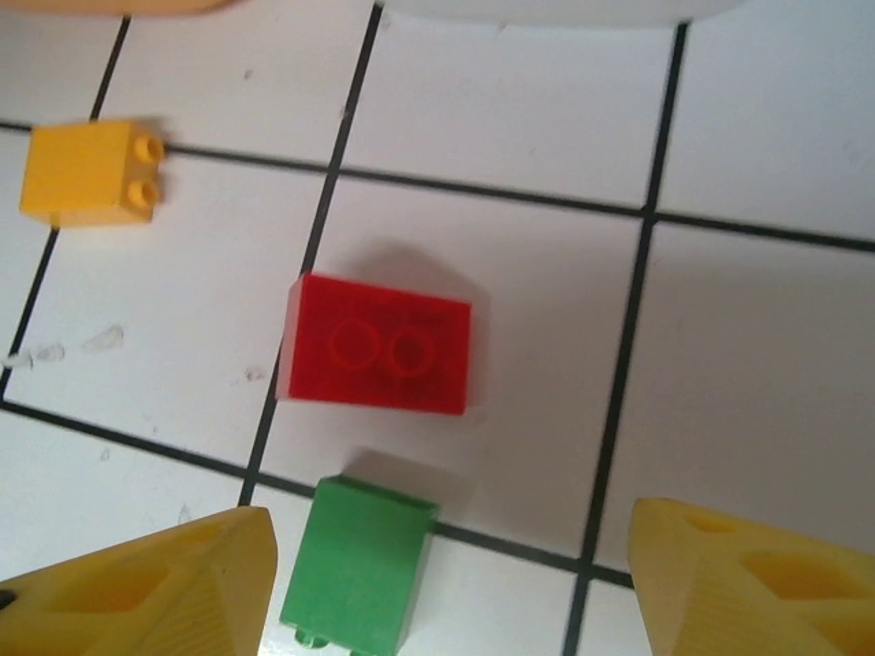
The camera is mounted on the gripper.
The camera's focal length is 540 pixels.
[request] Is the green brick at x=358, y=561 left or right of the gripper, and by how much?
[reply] Left by 0.9 inches.
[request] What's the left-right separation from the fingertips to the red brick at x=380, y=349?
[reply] Left by 0.7 inches.
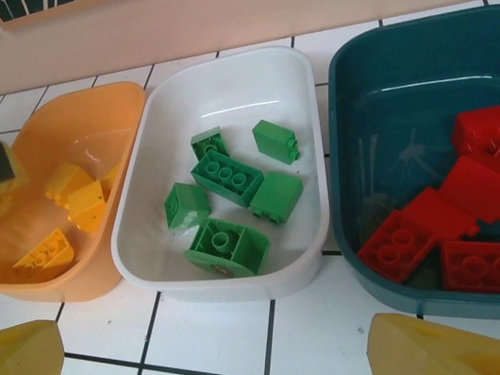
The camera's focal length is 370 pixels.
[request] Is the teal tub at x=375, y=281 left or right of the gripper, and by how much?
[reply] Right by 3.6 inches.
